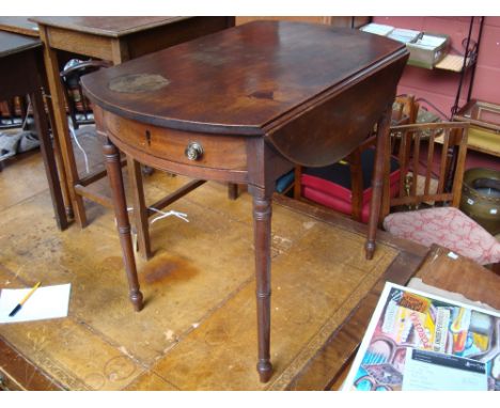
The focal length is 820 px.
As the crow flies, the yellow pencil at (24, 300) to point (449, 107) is 2.14 m.
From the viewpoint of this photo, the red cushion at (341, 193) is 3.07 m away.
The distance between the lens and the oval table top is 2.03 m.
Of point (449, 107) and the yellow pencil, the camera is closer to the yellow pencil.
